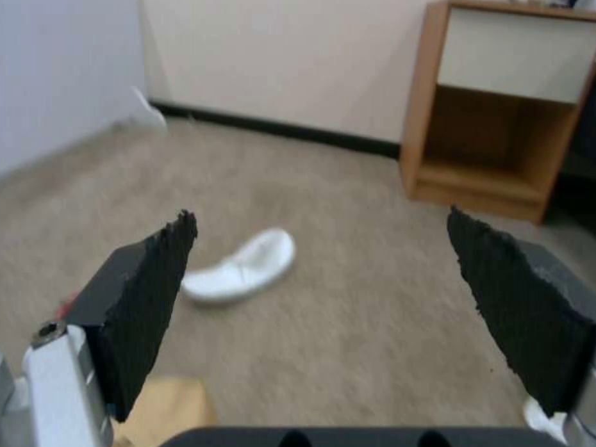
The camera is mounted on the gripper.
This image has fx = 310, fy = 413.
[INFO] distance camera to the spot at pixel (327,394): 47.6 centimeters
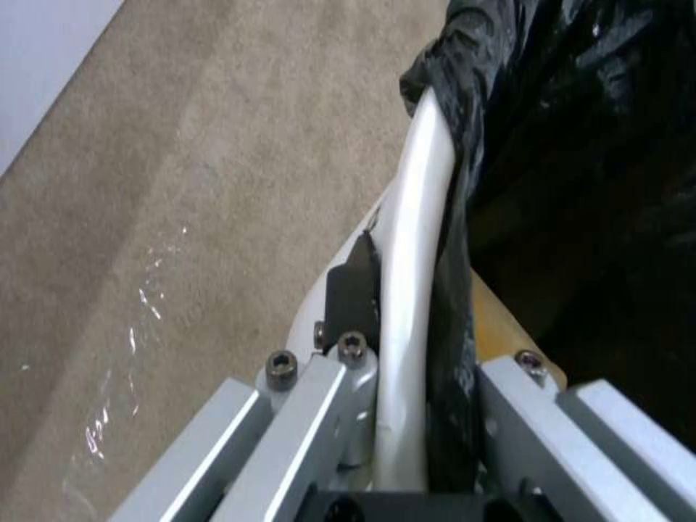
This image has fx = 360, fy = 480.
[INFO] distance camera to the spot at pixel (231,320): 53.5 centimeters
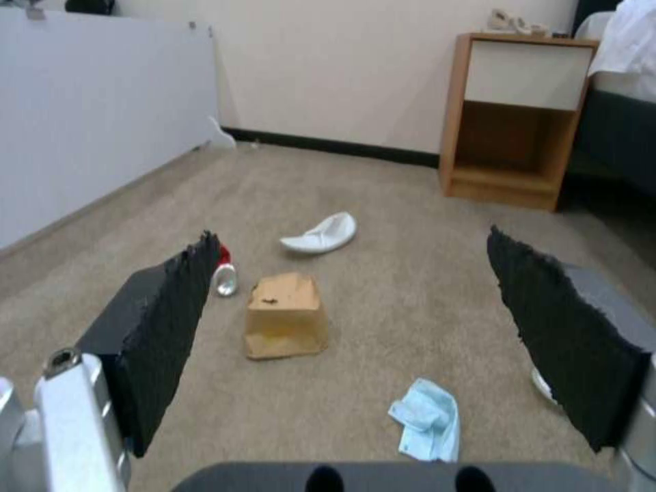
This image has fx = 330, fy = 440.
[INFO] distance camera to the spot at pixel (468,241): 101.8 centimeters
